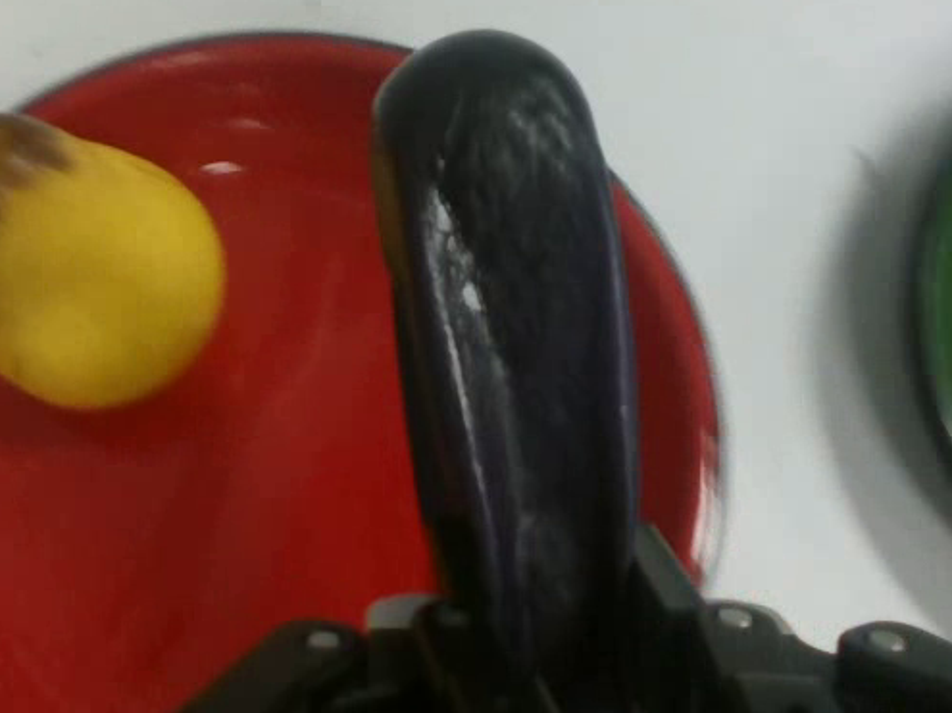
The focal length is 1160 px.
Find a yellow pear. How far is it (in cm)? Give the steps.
Location: (79, 270)
Edge pixels: (19, 387), (107, 147)
Apparent span = √((107 - 19)² + (387 - 147)²) = 256 px
Real span ≈ 6.7 cm
Depth = focal length × real span / apparent span = 1160 × 6.7 / 256 = 30.4 cm
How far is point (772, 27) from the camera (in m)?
0.38
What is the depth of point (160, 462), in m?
0.34
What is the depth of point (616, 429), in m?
0.16
